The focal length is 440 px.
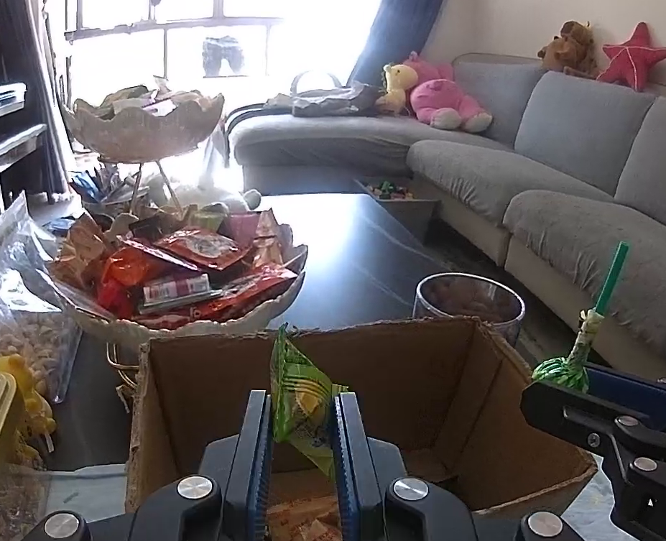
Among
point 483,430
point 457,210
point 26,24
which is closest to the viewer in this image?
point 483,430

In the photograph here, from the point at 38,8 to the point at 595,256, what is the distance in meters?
2.80

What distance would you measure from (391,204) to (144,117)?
1.32 m

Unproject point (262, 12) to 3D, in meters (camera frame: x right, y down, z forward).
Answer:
(-0.594, -2.346, 3.482)

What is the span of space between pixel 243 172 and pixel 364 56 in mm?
1208

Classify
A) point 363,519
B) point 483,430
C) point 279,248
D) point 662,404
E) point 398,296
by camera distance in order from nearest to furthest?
point 363,519 < point 662,404 < point 483,430 < point 279,248 < point 398,296

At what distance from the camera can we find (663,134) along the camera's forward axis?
1.23 m

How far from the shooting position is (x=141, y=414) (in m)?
0.20

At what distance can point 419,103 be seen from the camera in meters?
2.26

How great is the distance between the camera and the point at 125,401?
39.7cm

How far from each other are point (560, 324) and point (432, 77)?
67.20 inches

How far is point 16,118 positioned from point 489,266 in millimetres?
2409

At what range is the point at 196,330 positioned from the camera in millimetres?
346

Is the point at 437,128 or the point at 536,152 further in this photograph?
the point at 437,128

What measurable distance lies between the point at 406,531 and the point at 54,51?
4.19 meters

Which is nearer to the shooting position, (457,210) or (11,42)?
(457,210)

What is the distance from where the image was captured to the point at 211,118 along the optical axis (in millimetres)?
458

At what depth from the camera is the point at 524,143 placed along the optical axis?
1.89 m

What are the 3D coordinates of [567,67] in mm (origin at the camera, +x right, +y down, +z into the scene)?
(1133, -976, 1738)

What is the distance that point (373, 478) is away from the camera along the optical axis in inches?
3.10

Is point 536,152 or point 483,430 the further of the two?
point 536,152

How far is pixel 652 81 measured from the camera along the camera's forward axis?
1.40m

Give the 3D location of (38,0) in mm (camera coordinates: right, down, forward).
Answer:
(-1607, -1562, 1725)
